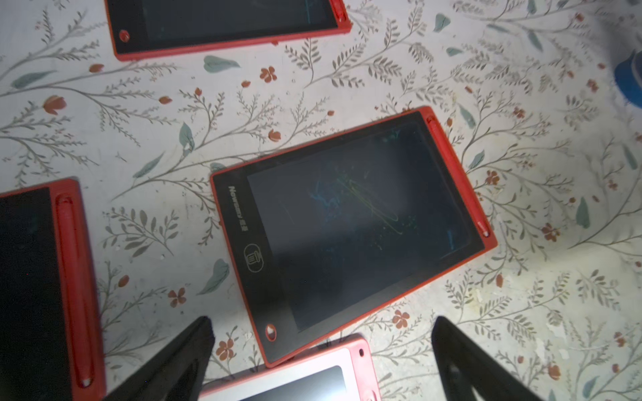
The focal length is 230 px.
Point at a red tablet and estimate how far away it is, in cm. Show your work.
Location: (351, 216)
Opposite edges: (236, 272), (473, 191)
Apparent size = sqrt((473 - 236)^2 + (272 - 191)^2) = 250 px
Real size: about 22.4 cm
Depth = focal length * real size / apparent size = 230 * 22.4 / 250 = 20.6 cm
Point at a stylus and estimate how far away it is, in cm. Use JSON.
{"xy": [72, 268], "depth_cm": 15.4}
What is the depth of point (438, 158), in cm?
22.0
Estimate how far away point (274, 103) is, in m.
0.209
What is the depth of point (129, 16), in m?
0.204
